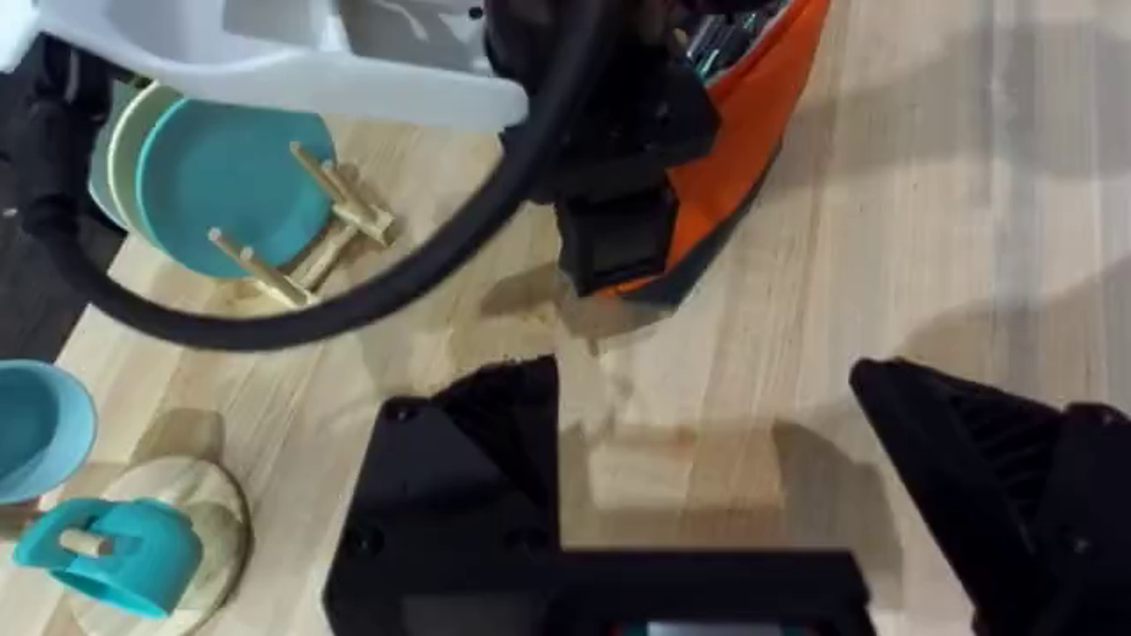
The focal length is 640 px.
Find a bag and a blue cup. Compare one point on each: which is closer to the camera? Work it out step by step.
Bag: at (751, 124), depth ≈ 33.7 cm
Blue cup: at (32, 433), depth ≈ 27.8 cm
Comparison: 27.8 < 33.7
Closer to the camera: blue cup
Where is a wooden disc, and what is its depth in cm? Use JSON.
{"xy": [220, 527], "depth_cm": 34.7}
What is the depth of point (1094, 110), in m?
0.381
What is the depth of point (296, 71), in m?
0.152
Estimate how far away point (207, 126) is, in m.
0.333
